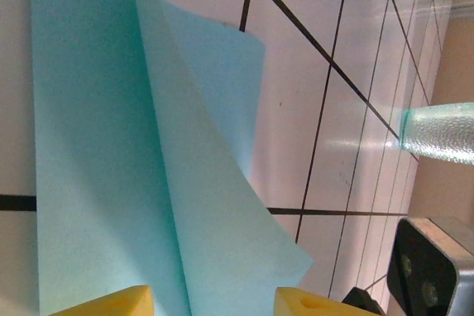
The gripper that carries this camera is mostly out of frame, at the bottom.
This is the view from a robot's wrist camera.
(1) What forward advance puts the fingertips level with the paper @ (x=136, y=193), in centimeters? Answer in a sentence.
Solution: Along the tool axis, the paper @ (x=136, y=193) sits beyond the tool tip by 2.6 centimeters.
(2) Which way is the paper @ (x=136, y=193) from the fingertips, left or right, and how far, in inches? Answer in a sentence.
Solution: To line the gripper up with the paper @ (x=136, y=193), it needs to move 1.0 inches left.
